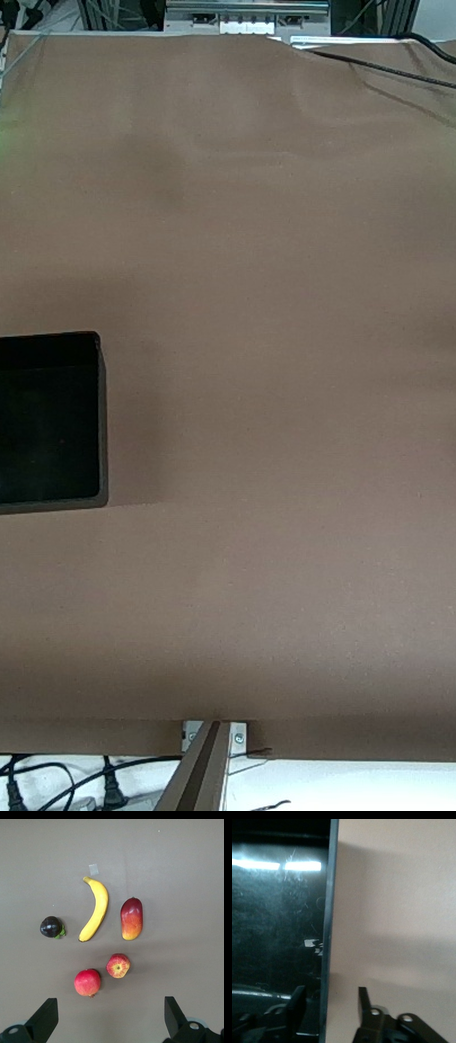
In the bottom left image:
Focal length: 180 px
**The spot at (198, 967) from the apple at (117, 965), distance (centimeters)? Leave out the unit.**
26.0

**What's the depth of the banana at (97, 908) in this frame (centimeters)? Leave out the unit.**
52.0

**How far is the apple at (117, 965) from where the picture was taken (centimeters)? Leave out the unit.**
51.4

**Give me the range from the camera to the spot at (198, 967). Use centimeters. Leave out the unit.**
55.2

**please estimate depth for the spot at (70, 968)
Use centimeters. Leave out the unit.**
58.9

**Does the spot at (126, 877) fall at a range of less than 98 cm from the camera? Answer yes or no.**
yes

